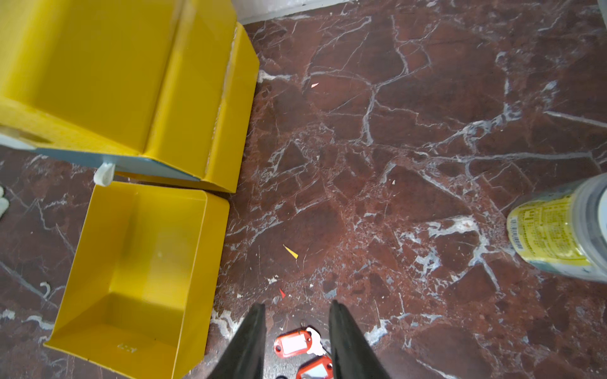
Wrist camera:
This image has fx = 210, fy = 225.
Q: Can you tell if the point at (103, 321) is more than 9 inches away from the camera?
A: yes
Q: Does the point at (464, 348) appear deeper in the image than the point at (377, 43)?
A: no
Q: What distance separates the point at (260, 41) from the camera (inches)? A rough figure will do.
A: 14 inches
